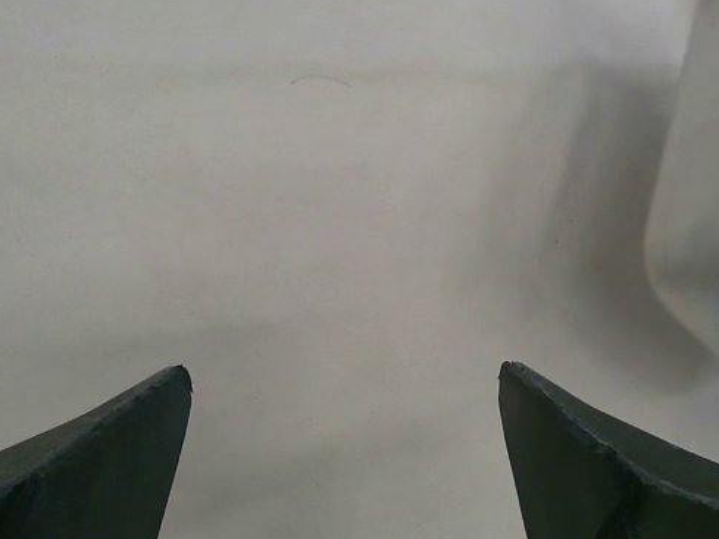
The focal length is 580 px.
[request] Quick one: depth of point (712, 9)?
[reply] It's about 11.1 inches away.
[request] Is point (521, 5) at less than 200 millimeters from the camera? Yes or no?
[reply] No
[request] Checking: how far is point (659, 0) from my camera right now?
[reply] The camera is 17.1 inches from point (659, 0).
